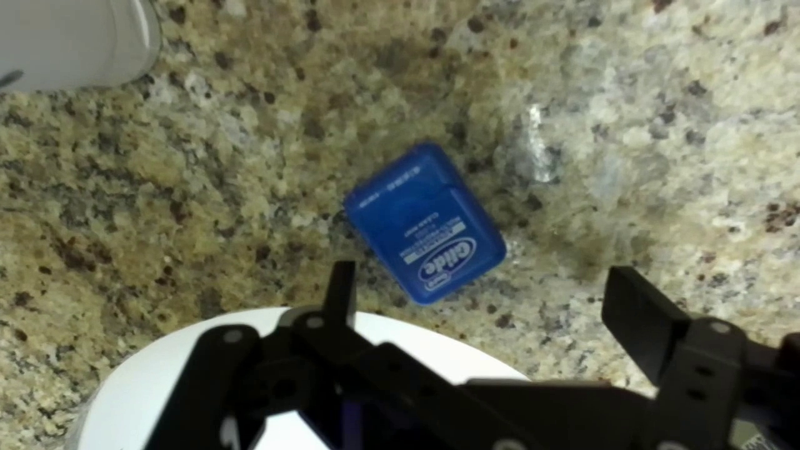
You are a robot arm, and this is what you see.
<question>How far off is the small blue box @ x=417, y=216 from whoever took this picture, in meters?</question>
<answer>0.154 m</answer>
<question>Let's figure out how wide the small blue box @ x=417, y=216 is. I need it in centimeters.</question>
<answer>3.9 cm</answer>
